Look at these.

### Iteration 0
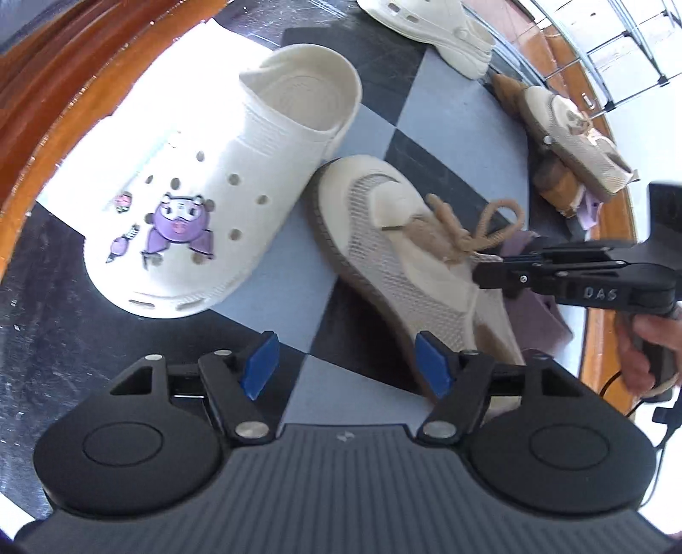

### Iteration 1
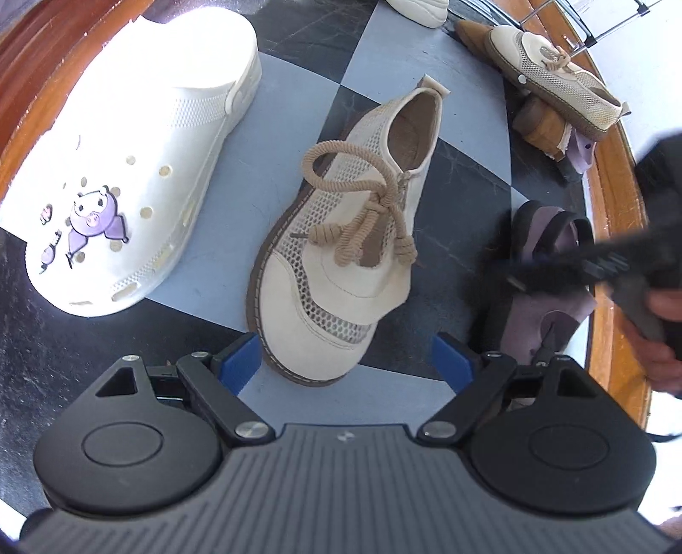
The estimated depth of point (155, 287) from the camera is 193 mm.
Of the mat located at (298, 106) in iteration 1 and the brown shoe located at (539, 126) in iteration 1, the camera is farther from the brown shoe.
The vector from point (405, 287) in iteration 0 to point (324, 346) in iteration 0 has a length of 85 mm.
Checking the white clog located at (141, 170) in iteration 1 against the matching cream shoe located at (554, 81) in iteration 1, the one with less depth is the white clog.
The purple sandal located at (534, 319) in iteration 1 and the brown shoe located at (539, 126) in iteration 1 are 324 mm apart.
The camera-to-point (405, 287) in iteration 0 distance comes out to 238 mm.
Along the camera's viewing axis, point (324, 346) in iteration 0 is 264 mm out.
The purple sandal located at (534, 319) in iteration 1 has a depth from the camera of 279 mm.
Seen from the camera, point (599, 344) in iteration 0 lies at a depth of 581 mm.
